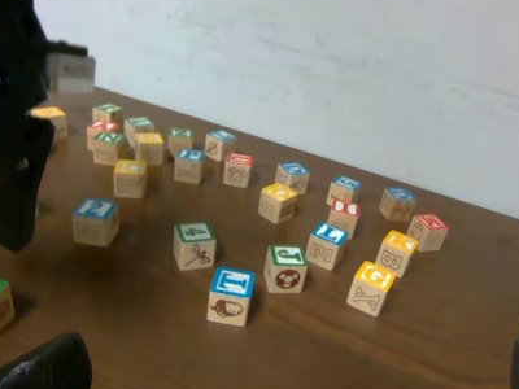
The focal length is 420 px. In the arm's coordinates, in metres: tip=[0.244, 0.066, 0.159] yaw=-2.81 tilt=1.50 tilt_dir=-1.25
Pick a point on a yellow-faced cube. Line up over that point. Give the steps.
Yellow-faced cube: pixel (373, 280)
Spot straight below the gripper: below the picture
Offset right in the picture ≈ 0.088 m
Offset up in the picture ≈ 0.221 m
Picture right, in the arm's axes = (cos(yaw), sin(yaw)) = (cos(-2.81), sin(-2.81)) = (-0.946, -0.326)
Picture up, in the arm's axes = (-sin(yaw), cos(yaw)) = (0.326, -0.946)
Move = offset right × picture right + offset up × picture up = 0.088 × (-0.946, -0.326) + 0.221 × (0.326, -0.946) = (-0.011, -0.238) m
Goal = tip + move = (0.244, 0.066) + (-0.011, -0.238) = (0.233, -0.172) m
Distance to move = √((-0.011)² + (-0.238)²) = 0.238 m
Lined up before the move (within 0.02 m)? 0.238 ≥ 0.02, so no
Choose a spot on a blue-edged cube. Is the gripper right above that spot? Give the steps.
Blue-edged cube: pixel (231, 287)
Spot straight below the gripper: below the picture
Offset right in the picture ≈ -0.028 m
Offset up in the picture ≈ 0.183 m
Picture right, in the arm's axes = (cos(yaw), sin(yaw)) = (cos(-2.81), sin(-2.81)) = (-0.946, -0.326)
Picture up, in the arm's axes = (-sin(yaw), cos(yaw)) = (0.326, -0.946)
Move = offset right × picture right + offset up × picture up = -0.028 × (-0.946, -0.326) + 0.183 × (0.326, -0.946) = (0.086, -0.164) m
Goal = tip + move = (0.244, 0.066) + (0.086, -0.164) = (0.330, -0.098) m
Distance to move = √(0.086² + (-0.164)²) = 0.185 m
Lined up (within 0.02 m)? 0.185 ≥ 0.02, so no
